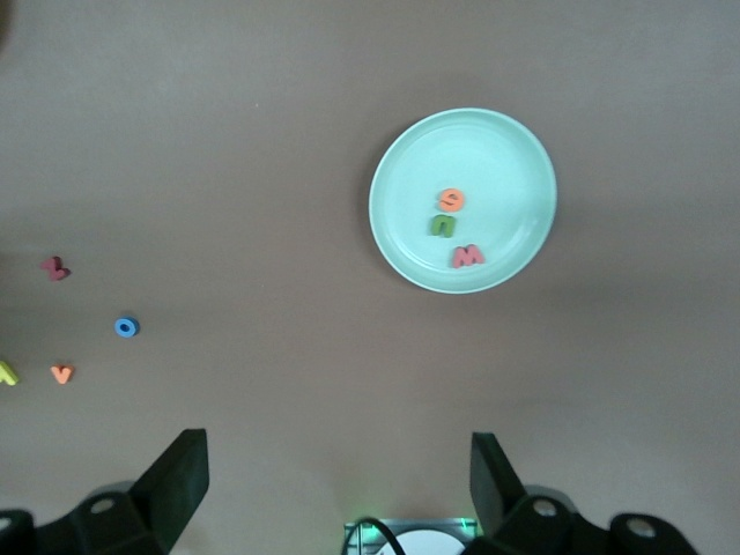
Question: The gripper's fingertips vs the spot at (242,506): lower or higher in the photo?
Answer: higher

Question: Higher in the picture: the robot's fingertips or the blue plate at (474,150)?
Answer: the blue plate at (474,150)

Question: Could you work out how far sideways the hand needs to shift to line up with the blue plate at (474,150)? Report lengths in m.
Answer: right: 0.122 m

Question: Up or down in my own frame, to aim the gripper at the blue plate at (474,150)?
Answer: up

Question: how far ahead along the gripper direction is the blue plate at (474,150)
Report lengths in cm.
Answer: ~32.9 cm

